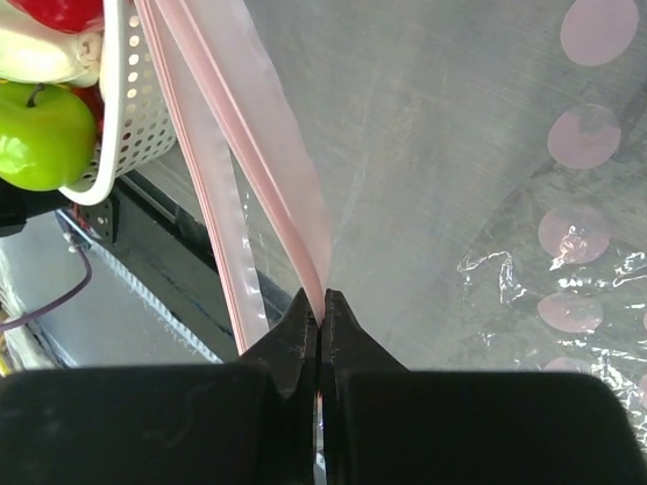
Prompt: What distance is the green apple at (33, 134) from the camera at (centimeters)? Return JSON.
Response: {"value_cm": 31.9}

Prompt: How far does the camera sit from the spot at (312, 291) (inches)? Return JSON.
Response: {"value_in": 4.5}

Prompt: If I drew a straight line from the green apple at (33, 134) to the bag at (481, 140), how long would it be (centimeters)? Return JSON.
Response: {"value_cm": 29.8}

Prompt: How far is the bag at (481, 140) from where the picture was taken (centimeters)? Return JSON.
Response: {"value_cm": 24.1}

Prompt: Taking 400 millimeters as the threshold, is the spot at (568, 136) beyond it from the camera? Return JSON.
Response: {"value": false}

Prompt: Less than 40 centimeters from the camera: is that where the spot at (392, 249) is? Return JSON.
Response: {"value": true}

